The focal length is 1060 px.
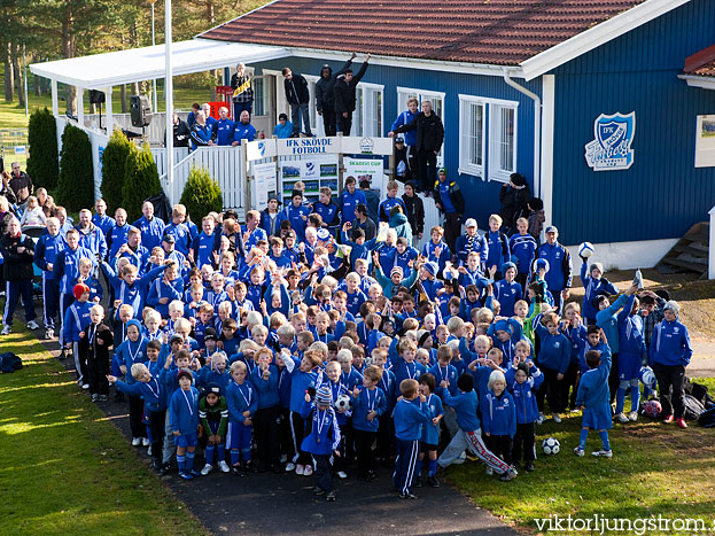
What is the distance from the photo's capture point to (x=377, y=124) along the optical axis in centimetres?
2409

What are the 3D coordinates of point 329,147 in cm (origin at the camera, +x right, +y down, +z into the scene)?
(-54, -235, 2074)

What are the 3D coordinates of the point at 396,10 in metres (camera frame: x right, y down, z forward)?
(0.92, -6.04, 24.97)

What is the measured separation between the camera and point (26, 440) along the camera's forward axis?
41.0 ft

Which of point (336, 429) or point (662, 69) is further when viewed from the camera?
point (662, 69)

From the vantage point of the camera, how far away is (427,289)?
48.1 ft

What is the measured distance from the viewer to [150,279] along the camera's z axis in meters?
14.6

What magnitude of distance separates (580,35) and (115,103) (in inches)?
1723

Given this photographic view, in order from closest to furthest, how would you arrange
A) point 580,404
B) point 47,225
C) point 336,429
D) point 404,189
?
point 336,429 → point 580,404 → point 47,225 → point 404,189

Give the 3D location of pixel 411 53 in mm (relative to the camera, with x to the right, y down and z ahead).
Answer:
(1084, -4316, 21379)

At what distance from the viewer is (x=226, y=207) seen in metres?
21.7

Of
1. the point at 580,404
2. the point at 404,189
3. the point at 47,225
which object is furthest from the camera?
the point at 404,189

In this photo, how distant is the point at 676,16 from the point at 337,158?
675 centimetres

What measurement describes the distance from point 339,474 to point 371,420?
2.37 ft

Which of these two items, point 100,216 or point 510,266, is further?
point 100,216

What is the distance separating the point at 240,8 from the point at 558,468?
46013 millimetres

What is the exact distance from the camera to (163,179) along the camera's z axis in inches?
866

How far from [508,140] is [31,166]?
15.4 m

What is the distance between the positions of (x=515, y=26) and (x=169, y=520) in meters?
12.9

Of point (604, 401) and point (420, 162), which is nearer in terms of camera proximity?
point (604, 401)

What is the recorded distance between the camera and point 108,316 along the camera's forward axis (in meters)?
17.4

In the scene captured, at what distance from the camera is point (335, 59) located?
24698 mm

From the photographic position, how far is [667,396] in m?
13.1
